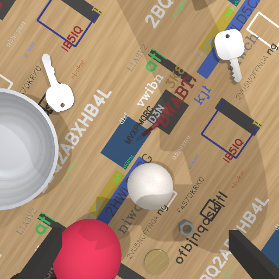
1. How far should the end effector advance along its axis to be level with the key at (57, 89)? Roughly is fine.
Approximately 7 centimetres.
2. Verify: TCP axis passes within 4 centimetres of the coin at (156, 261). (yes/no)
No.
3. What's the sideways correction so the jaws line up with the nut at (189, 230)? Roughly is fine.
Right by 5 centimetres.
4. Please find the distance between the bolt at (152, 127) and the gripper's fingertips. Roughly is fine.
Approximately 10 centimetres.
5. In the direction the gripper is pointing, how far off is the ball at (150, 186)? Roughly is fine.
Approximately 4 centimetres.
